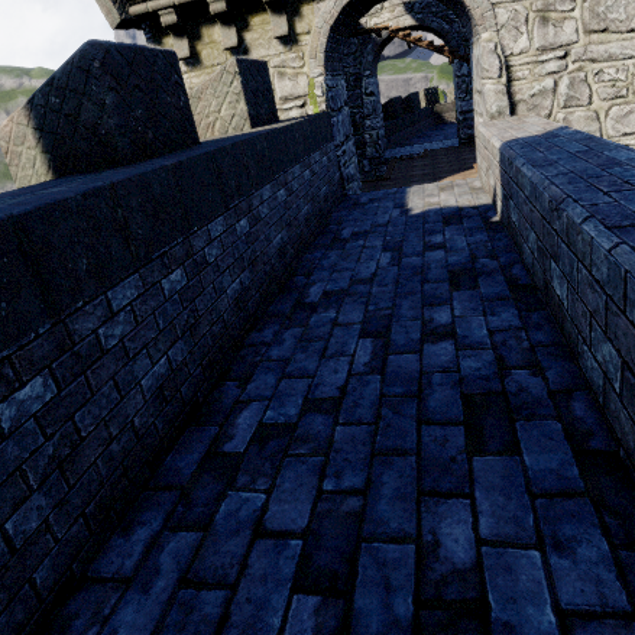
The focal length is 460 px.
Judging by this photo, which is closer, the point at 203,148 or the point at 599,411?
the point at 599,411

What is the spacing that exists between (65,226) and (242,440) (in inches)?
64.9

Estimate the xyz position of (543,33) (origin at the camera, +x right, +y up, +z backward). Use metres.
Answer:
(3.83, 4.81, -7.17)

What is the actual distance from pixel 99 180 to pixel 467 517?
2.85 metres

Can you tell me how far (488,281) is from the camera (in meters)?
4.41

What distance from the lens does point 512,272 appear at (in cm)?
452

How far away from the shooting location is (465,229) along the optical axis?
6.00 metres

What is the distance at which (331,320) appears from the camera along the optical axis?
14.3 feet

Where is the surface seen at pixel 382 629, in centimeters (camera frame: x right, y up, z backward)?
(26, -118, -193)

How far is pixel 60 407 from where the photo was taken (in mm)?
2352

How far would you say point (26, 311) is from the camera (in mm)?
2170

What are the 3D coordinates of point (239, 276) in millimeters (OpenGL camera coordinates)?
(-719, 399, -4319)

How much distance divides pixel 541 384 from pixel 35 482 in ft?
9.22

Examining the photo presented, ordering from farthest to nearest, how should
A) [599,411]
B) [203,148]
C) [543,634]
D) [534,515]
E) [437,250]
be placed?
[437,250], [203,148], [599,411], [534,515], [543,634]

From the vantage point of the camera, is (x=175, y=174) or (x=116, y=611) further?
(x=175, y=174)

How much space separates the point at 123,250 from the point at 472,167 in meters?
11.0

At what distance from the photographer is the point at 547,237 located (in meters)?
3.39

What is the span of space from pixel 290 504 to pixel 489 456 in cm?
109

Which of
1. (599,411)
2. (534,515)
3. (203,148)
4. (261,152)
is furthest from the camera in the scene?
(261,152)

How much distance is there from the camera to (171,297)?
10.7ft

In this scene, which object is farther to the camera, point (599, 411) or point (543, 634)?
point (599, 411)

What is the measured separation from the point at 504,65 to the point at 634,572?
25.9ft

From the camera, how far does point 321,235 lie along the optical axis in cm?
693
